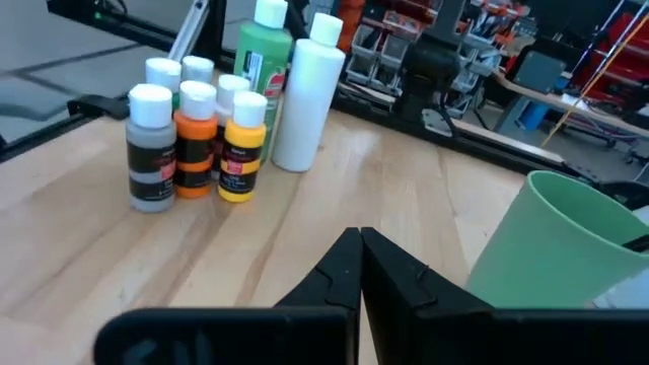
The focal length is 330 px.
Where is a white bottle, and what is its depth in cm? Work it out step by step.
Location: (318, 59)
Edge pixels: (287, 86), (331, 99)
Apparent size = √((331 − 287)² + (99 − 86)²) = 46 px
Physical size ≈ 4.7 cm
Depth = focal length × physical size ÷ apparent size = 330 × 4.7 ÷ 46 = 33.7 cm
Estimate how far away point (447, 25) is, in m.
0.526
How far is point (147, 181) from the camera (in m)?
0.252
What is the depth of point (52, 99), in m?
1.741
